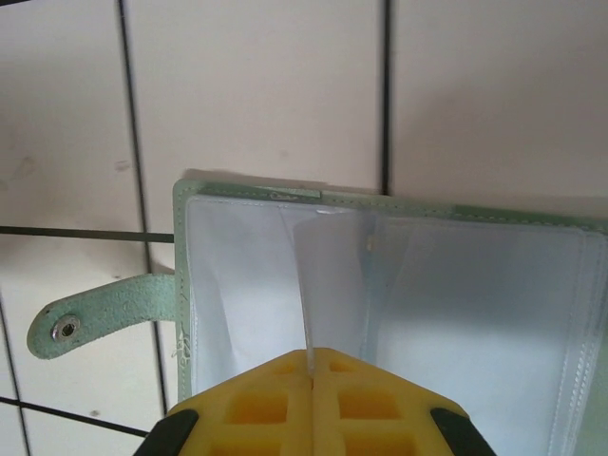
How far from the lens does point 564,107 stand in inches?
4.15

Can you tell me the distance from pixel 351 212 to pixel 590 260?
2.86 inches

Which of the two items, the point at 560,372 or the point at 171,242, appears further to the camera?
the point at 171,242

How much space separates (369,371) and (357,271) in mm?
55

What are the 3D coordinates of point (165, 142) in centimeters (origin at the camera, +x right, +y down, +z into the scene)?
(-5.4, -3.5, 14.7)

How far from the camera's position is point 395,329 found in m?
0.130

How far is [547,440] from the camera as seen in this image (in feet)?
0.401

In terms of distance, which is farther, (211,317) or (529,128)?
(211,317)

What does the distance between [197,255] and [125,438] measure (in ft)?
0.375

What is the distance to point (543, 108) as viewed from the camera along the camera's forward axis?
0.107 metres

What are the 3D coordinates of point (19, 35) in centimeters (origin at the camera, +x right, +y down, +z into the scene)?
(-12.1, -8.4, 15.9)

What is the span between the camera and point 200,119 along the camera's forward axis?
14.1cm

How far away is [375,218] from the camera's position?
12.5 centimetres

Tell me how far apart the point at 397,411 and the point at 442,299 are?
2.56 inches

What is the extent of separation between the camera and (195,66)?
13.7 cm

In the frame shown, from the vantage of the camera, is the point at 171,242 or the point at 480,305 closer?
the point at 480,305

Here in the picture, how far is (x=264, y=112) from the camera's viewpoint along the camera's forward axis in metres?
0.133

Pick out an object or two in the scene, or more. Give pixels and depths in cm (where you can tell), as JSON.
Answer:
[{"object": "card holder", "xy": [456, 304], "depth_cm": 12.3}, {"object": "clear sleeve", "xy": [334, 280]}]
